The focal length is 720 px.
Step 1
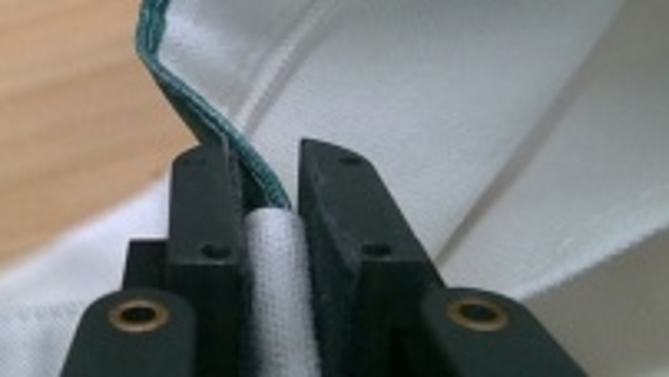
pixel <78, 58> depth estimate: 9.0 inches
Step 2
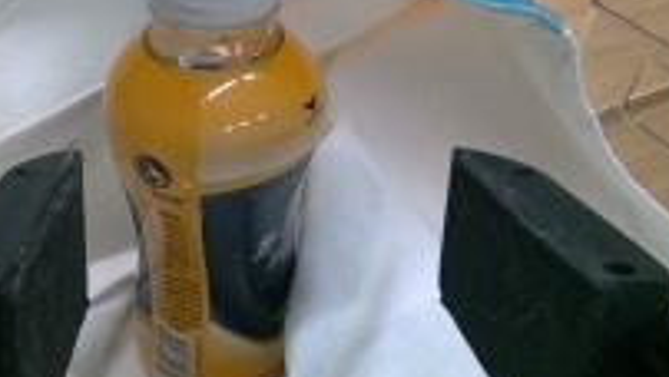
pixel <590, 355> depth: 3.0 inches
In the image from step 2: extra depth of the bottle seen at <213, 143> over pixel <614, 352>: 3.8 inches
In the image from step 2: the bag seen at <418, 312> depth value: 9.6 inches
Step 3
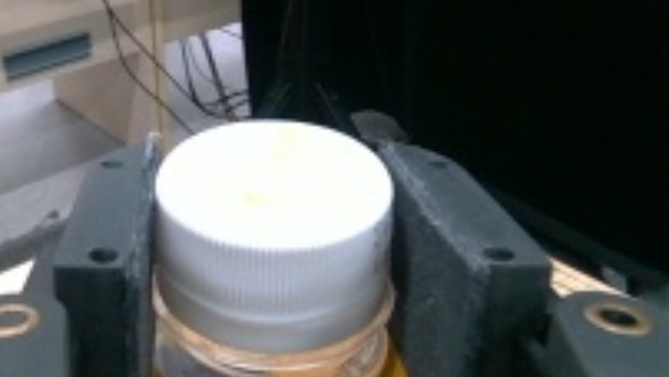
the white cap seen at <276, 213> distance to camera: 3.2 inches
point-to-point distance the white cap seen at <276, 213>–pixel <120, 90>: 72.9 inches
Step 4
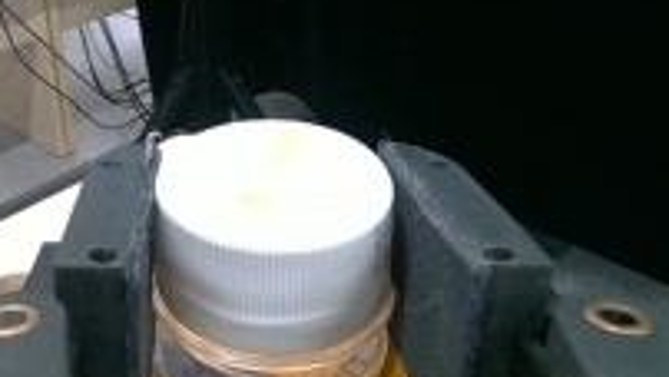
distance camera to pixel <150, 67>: 60.2 inches
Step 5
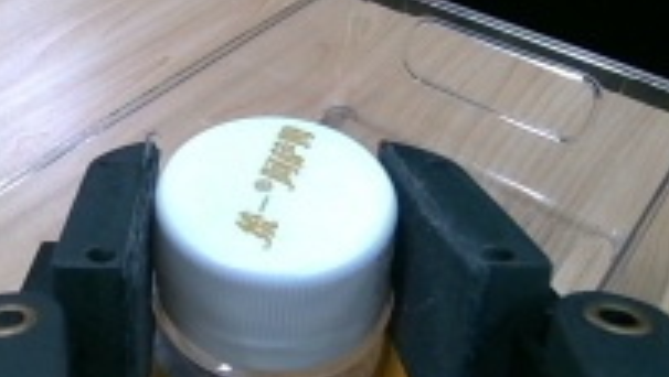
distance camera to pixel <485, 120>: 13.8 inches
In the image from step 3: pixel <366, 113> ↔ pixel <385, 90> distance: 2.9 inches
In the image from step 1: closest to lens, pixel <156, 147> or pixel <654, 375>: Pixel <654, 375>
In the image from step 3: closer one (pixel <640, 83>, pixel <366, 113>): Pixel <640, 83>
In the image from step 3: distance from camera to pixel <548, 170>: 60.6 inches
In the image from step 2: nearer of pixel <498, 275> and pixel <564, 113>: Pixel <498, 275>
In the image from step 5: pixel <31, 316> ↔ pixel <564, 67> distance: 10.9 inches
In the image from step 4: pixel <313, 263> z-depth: 3.0 inches
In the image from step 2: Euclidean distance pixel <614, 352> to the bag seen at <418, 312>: 6.6 inches
